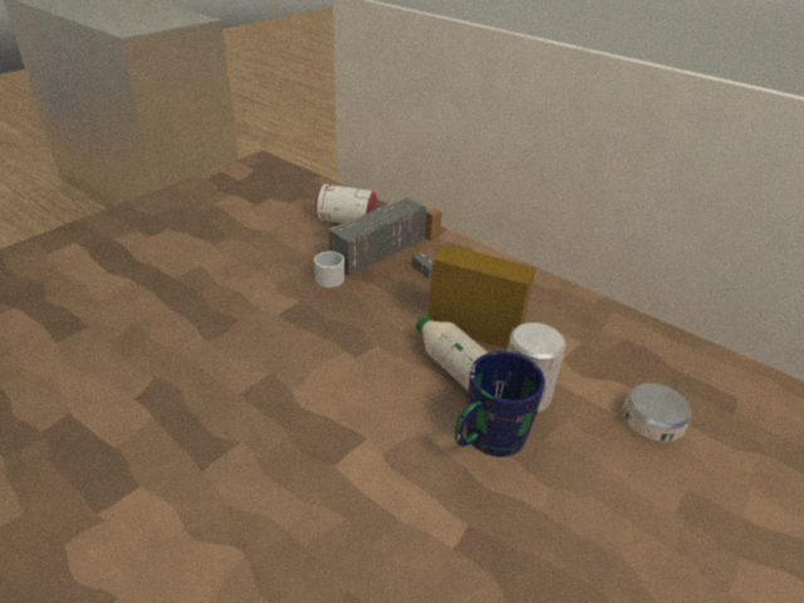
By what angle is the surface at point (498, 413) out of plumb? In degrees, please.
Roughly 1°
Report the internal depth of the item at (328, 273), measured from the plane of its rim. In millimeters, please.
Roughly 38 mm
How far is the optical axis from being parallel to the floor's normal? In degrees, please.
Roughly 53°
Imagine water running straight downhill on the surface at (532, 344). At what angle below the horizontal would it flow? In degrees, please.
Roughly 1°
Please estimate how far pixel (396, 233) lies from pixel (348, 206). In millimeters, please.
Roughly 125 mm
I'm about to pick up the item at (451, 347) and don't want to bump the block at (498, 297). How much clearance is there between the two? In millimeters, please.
Roughly 19 mm
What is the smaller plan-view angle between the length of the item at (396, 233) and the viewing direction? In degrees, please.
Roughly 44°
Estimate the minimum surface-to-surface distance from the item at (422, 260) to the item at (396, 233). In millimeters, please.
Roughly 52 mm
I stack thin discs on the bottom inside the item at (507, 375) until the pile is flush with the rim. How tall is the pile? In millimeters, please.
Roughly 105 mm
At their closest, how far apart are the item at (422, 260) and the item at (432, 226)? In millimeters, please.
Roughly 82 mm
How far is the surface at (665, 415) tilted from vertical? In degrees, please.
Roughly 90°
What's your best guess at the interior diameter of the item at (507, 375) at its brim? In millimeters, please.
Roughly 84 mm
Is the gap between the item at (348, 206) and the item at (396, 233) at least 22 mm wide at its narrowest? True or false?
True
